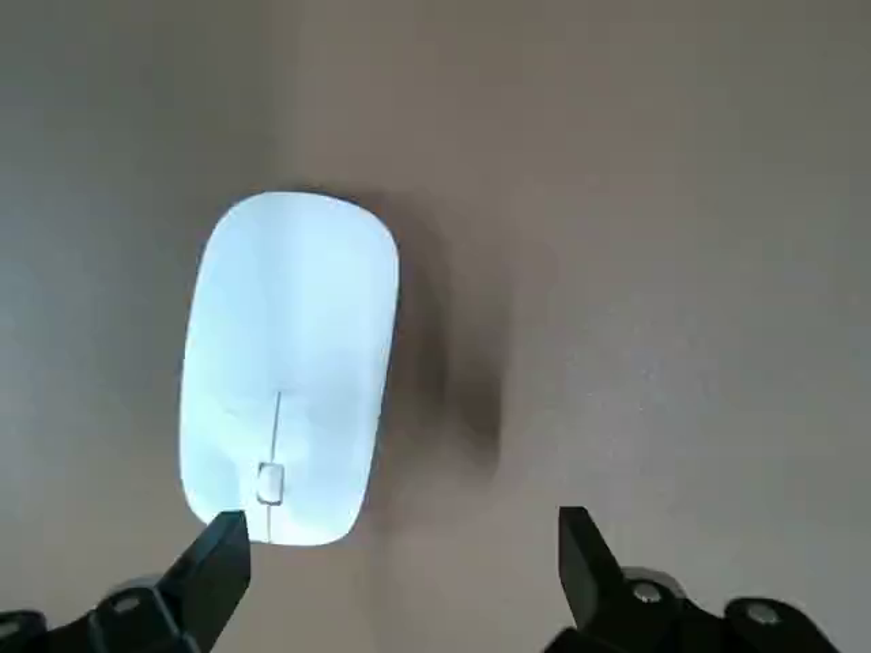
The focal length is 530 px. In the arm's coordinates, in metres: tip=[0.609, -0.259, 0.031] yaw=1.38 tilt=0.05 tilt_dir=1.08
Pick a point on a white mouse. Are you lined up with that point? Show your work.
White mouse: at (289, 369)
Where the gripper would land: (408, 484)
Gap right in the image ≈ -0.033 m
Gap up in the image ≈ 0.044 m
Image right, in the arm's axes = (cos(yaw), sin(yaw)) = (cos(1.38), sin(1.38)) = (0.190, 0.982)
Image up, in the arm's axes = (-sin(yaw), cos(yaw)) = (-0.982, 0.190)
Move = gap right · image right + gap up · image up = -0.033 · (0.190, 0.982) + 0.044 · (-0.982, 0.190) = (-0.049, -0.024) m
New position = tip + move = (0.609, -0.259) + (-0.049, -0.024) = (0.560, -0.283) m
Distance to move = √((-0.049)² + (-0.024)²) = 0.055 m
Lined up (within 0.02 m)? 0.055 ≥ 0.02, so no
